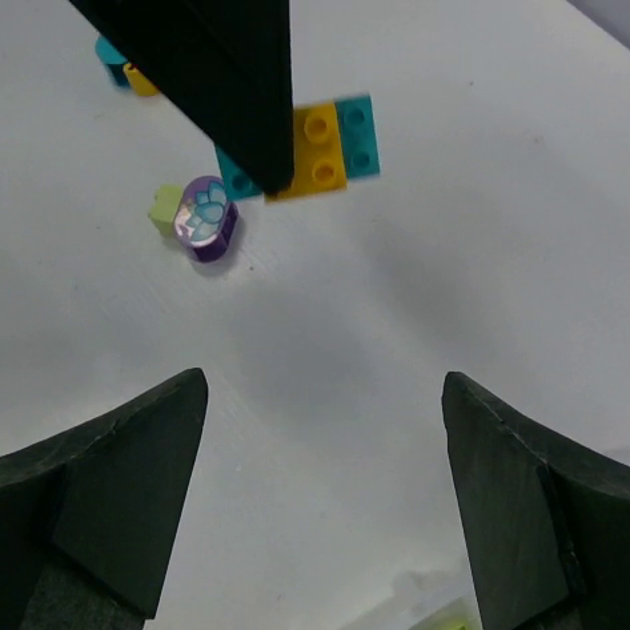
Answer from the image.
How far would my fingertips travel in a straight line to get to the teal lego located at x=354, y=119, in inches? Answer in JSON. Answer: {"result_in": 4.0}
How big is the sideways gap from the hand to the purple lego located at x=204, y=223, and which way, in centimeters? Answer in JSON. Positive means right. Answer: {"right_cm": -10.2}
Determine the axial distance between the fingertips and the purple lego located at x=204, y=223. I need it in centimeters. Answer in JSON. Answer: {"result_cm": 23.1}
